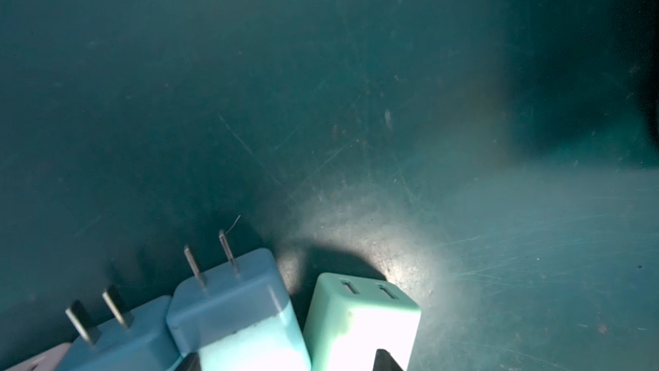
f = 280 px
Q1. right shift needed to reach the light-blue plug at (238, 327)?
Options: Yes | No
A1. No

